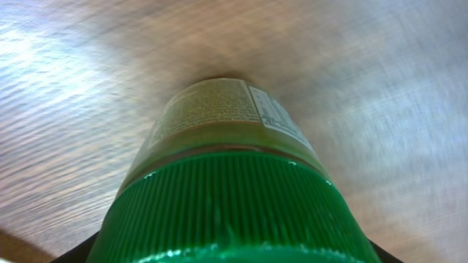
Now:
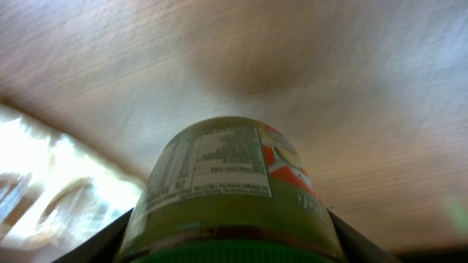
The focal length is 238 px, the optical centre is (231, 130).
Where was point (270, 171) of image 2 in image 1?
moved
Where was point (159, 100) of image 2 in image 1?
hidden
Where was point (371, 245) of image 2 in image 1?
on the gripper
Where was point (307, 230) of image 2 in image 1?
on the gripper
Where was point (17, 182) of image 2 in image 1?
out of view
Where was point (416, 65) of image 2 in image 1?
[372, 158]
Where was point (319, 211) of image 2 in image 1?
on the gripper
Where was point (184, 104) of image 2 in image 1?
hidden
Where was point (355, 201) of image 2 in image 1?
out of view
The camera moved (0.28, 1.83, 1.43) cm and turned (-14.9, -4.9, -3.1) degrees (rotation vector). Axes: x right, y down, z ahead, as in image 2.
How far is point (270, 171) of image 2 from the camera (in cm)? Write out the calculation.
Match in image 1: it moved, so can't triangulate
Depth ≈ 7.5 cm
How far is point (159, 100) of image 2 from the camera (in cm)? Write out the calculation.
Match in image 1: hidden, so can't triangulate
Depth ≈ 13.1 cm
